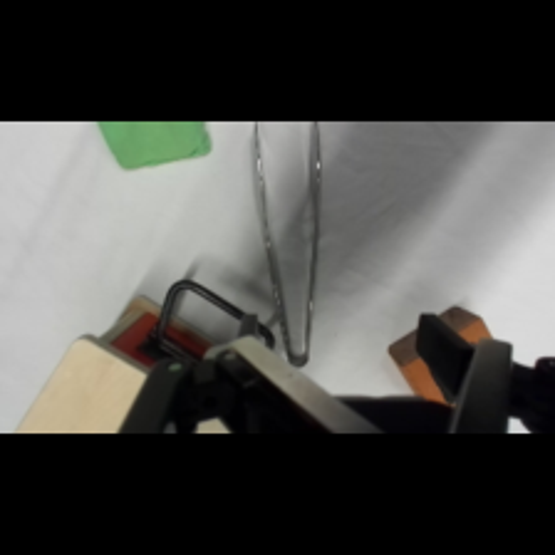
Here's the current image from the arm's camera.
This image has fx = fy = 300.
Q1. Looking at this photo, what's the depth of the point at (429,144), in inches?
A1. 11.5 inches.

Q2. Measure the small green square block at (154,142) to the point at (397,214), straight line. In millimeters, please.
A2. Around 241 millimeters.

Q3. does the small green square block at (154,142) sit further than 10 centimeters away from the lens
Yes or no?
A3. Yes.

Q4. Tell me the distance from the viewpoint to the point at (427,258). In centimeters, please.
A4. 31.7 centimeters.

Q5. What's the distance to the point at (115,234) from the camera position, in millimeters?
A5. Roughly 294 millimeters.

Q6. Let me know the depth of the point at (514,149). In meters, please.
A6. The camera is 0.299 meters from the point at (514,149).

